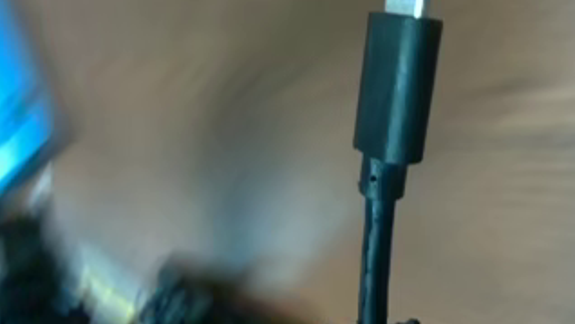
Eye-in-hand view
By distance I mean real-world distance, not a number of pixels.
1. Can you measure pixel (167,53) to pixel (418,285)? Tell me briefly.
About 0.337 metres apart.
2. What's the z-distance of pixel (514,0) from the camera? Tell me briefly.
About 0.272 metres.
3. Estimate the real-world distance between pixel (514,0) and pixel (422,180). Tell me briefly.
Straight line: 0.117 metres.
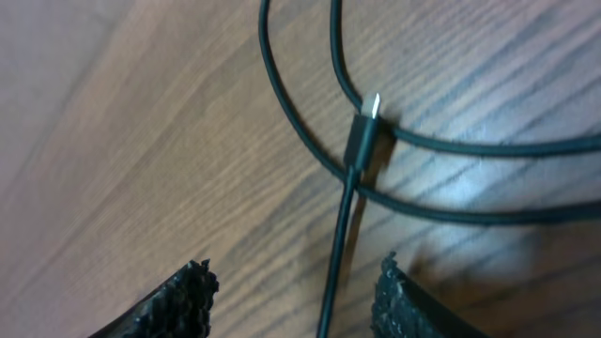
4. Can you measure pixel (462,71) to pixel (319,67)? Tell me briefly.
About 0.066 metres apart.
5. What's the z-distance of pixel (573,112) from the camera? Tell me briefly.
About 0.096 metres.
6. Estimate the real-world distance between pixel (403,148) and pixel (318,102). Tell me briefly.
Straight line: 0.049 metres.
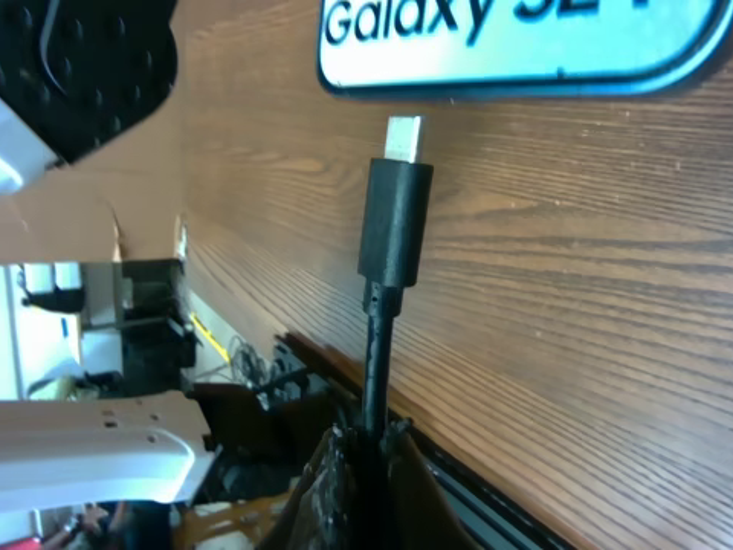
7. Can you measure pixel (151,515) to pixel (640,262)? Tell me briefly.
About 1.859 metres apart.
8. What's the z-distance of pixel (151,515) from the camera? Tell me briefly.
About 1.683 metres.
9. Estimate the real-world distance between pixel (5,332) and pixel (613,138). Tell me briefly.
Straight line: 4.541 metres.
